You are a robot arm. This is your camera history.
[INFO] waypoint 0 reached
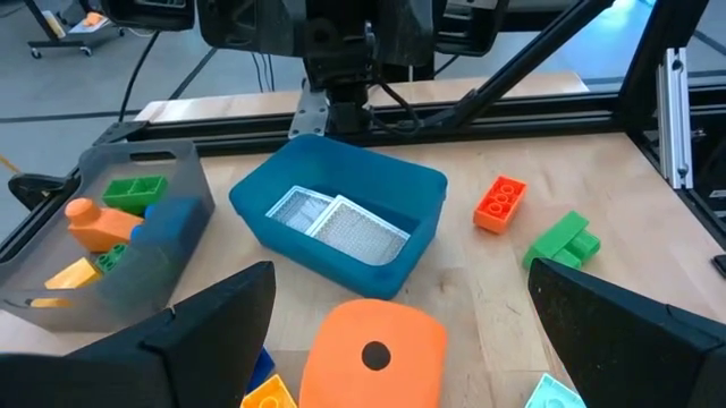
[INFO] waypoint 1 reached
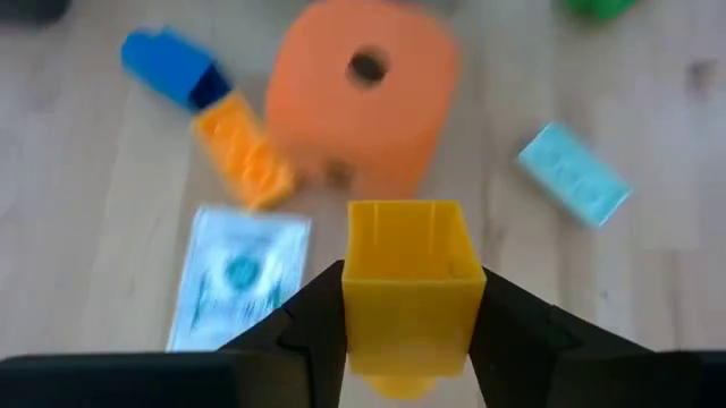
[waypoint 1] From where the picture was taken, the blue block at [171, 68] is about 209 mm away.
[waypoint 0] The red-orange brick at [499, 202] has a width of 37 mm.
